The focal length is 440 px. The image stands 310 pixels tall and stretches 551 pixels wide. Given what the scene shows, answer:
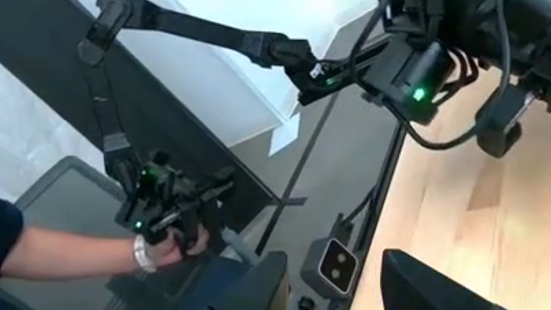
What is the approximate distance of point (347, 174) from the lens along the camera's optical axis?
2.24 meters

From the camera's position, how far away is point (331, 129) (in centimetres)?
277.2

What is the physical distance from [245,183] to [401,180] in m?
2.03

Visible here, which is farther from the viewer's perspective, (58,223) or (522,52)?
(58,223)

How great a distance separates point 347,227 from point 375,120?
2.06 meters

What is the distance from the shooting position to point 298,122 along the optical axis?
320.6 cm

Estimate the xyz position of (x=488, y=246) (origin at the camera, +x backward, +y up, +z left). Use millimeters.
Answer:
(-357, -77, -179)

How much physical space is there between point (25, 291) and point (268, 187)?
159.6 cm

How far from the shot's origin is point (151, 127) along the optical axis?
7.370ft

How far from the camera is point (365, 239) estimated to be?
0.47 meters

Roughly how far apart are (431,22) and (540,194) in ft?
0.57

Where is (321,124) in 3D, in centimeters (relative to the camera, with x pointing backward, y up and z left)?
(-290.6, 19.1, -30.8)

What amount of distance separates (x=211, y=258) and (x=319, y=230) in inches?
26.20

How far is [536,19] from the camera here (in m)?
0.32

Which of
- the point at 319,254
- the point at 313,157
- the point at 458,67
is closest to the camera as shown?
the point at 319,254

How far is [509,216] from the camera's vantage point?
14.35 inches

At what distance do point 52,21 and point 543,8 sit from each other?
211.9cm

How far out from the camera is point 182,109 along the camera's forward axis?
2.28 metres

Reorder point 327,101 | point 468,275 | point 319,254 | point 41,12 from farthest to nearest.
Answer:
point 327,101, point 41,12, point 319,254, point 468,275

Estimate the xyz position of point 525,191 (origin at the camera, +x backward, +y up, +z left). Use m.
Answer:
(-0.371, -0.032, -0.217)

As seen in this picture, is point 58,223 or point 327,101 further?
point 327,101

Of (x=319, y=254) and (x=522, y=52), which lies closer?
(x=522, y=52)

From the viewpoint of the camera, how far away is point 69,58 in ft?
6.79
